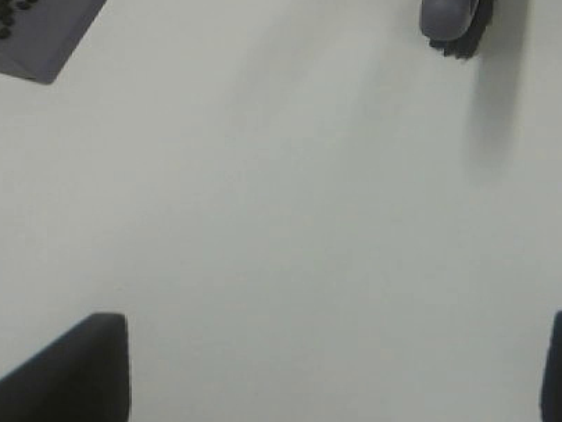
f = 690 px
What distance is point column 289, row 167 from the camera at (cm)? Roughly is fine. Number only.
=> 46
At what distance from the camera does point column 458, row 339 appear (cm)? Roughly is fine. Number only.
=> 38
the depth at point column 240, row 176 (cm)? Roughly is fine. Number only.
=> 46
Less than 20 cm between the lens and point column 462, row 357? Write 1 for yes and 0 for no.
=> 0
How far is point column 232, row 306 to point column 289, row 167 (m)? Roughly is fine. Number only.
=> 0.11
